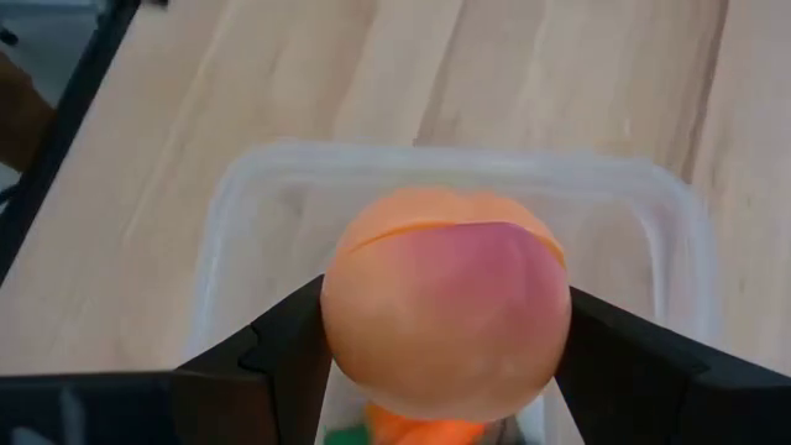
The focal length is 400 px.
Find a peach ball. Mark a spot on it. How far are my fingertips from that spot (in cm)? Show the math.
Where the fingertips would meet: pixel (433, 295), depth ≈ 10.9 cm
Peach ball: pixel (448, 313), depth ≈ 7.3 cm
Forward = object depth - fingertip depth = 7.3 - 10.9 = -3.6 cm
Right of the fingertips ≈ -0.1 cm
Down from the fingertips ≈ -0.3 cm
Total distance = sqrt(forward^2 + right^2 + down^2) = sqrt((-3.6)^2 + (-0.1)^2 + (-0.3)^2) = 3.6 cm
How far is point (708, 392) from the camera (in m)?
0.056
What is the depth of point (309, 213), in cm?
21.1
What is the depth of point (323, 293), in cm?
9.0
